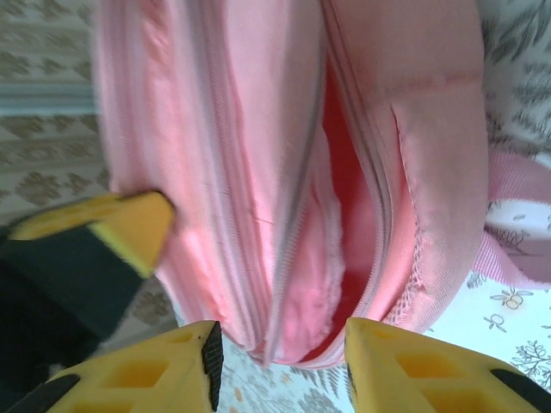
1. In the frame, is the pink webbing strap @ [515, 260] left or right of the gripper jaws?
Right.
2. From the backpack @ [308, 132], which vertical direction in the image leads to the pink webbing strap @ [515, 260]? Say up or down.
Down.
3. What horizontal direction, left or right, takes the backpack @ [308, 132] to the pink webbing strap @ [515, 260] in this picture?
Right.
